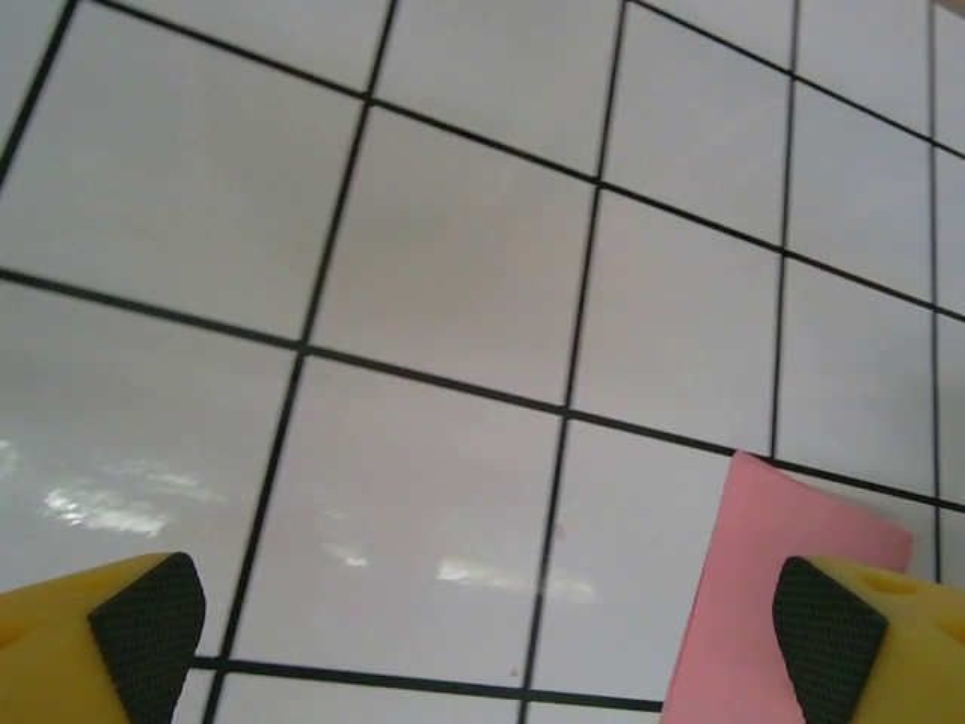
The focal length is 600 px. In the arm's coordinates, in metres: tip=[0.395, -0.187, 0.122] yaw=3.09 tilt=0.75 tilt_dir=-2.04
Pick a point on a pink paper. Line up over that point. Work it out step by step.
Pink paper: at (729, 679)
Where the gripper would land: (365, 537)
Error right in the picture ~ 0.143 m
Error up in the picture ~ -0.057 m
Picture right, in the arm's axes = (cos(yaw), sin(yaw)) = (cos(3.09), sin(3.09)) = (-0.999, 0.052)
Picture up, in the arm's axes = (-sin(yaw), cos(yaw)) = (-0.052, -0.999)
Move = error right * picture right + error up * picture up = 0.143 * (-0.999, 0.052) + (-0.057) * (-0.052, -0.999) = (-0.140, 0.064) m
Target = tip + move = (0.395, -0.187) + (-0.140, 0.064) = (0.255, -0.123) m
Distance to move = sqrt((-0.140)**2 + 0.064**2) = 0.154 m
Lined up before the move (within 0.02 m)? 0.154 >= 0.02, so no
